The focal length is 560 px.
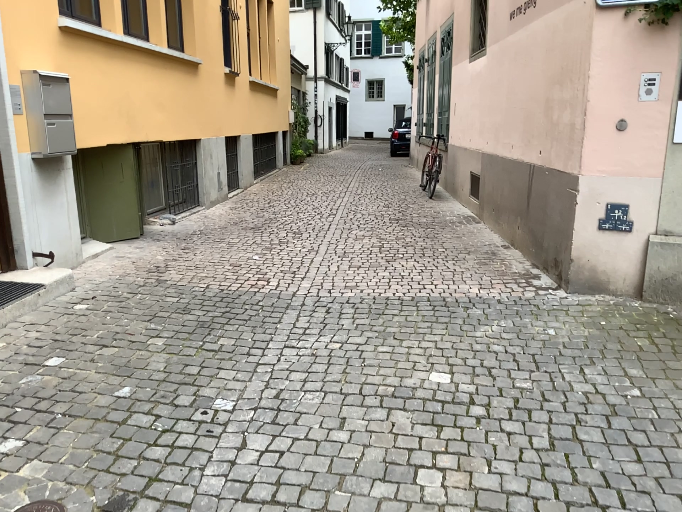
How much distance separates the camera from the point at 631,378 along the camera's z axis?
9.78ft

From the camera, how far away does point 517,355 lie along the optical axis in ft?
10.9

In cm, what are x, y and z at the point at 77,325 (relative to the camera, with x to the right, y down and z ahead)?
(-170, 45, 372)

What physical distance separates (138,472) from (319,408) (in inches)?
35.2

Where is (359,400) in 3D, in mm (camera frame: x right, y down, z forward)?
(124, 729, 2867)

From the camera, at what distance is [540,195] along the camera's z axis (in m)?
4.92

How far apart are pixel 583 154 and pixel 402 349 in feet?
6.74

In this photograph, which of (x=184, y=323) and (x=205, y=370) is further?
(x=184, y=323)

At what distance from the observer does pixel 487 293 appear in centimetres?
449

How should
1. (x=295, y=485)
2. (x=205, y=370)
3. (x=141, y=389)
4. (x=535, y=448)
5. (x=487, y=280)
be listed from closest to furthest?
(x=295, y=485)
(x=535, y=448)
(x=141, y=389)
(x=205, y=370)
(x=487, y=280)

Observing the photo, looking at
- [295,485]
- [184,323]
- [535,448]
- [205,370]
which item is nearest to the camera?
[295,485]

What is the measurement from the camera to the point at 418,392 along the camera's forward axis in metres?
2.93

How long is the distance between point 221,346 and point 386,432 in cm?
137

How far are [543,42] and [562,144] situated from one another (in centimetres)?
95

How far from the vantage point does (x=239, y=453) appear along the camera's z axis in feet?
7.99

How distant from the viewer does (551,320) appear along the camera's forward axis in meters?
3.87

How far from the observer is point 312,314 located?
4141 mm

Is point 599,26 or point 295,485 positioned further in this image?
point 599,26

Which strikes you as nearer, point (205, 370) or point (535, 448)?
point (535, 448)

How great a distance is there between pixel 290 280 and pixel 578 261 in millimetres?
2355

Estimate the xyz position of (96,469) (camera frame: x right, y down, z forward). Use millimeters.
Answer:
(-964, 857, 2275)

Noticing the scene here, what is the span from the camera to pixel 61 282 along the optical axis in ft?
14.7

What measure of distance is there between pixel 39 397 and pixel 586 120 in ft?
12.9
